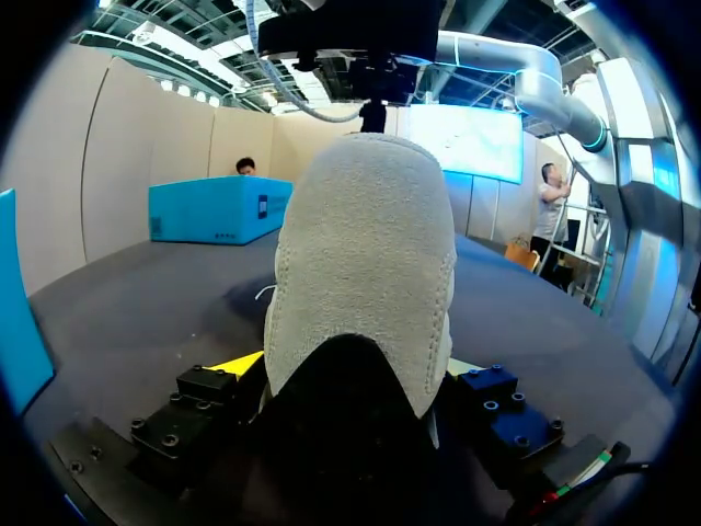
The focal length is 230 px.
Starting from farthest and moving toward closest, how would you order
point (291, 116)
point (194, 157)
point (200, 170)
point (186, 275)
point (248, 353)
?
point (291, 116), point (200, 170), point (194, 157), point (186, 275), point (248, 353)

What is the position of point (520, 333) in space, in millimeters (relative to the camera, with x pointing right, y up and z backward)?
(178, -67, -184)

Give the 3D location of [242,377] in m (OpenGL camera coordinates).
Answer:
(-0.041, -0.042, -0.076)

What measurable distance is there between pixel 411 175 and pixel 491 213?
231.9cm

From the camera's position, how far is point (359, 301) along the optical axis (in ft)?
0.216

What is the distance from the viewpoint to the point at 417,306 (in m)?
0.067

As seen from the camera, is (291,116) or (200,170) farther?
(291,116)

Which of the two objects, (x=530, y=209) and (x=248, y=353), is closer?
(x=248, y=353)

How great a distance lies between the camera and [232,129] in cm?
199.6

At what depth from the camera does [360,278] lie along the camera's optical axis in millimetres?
66

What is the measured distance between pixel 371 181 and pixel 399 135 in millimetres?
2498

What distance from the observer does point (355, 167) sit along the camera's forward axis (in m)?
0.069

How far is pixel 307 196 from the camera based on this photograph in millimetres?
72

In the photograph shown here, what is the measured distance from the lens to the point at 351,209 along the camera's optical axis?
0.222 ft

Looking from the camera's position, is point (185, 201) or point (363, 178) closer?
point (363, 178)

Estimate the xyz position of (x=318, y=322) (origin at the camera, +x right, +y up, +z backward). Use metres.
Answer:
(-0.009, -0.016, -0.068)

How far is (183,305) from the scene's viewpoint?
191 mm

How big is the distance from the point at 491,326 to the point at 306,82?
16.640 ft

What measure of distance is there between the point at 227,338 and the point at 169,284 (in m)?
0.156

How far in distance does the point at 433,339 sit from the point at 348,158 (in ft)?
0.212

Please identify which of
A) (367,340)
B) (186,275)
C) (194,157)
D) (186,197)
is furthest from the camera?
(194,157)

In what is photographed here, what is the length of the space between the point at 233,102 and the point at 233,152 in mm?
2914

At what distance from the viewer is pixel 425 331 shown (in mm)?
68
